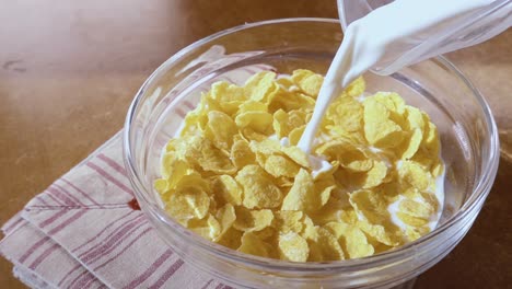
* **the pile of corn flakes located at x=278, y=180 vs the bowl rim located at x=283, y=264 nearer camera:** bowl rim
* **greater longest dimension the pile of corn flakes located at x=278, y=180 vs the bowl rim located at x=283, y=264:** bowl rim
